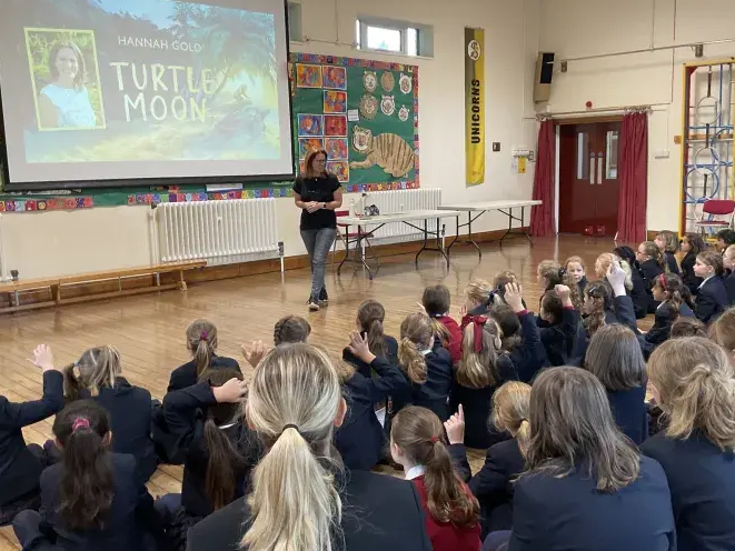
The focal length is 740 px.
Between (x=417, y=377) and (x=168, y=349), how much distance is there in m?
2.79

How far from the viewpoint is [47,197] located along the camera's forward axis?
23.8ft

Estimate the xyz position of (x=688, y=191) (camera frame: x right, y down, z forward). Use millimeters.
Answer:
(4751, -1241, 10721)

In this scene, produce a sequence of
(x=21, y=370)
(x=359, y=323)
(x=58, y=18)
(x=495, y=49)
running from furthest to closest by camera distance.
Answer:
(x=495, y=49), (x=58, y=18), (x=21, y=370), (x=359, y=323)

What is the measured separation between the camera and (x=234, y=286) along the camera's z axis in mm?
8193

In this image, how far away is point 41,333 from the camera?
603 cm

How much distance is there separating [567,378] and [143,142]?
278 inches

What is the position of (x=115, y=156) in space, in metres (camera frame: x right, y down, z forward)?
(-2.57, -1.22, 7.63)

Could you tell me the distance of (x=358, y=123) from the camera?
32.3ft

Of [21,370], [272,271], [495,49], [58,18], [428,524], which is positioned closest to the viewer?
[428,524]

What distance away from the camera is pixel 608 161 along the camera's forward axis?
11922 mm

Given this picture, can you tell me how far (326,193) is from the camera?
6.79 meters

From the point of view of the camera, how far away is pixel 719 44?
10103 millimetres

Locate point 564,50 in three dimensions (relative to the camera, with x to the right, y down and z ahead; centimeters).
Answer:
(322, -368, 1193)

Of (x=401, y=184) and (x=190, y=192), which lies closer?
(x=190, y=192)

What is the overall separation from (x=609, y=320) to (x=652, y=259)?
6.69ft

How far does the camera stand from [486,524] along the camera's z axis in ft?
7.32

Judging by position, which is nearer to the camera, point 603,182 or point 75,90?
point 75,90

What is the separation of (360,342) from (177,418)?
0.69 m

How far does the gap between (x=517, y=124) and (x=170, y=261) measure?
21.7 ft

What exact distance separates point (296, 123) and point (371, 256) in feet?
6.93

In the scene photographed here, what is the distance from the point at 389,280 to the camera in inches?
318

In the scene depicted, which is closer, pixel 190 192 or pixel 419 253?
pixel 190 192
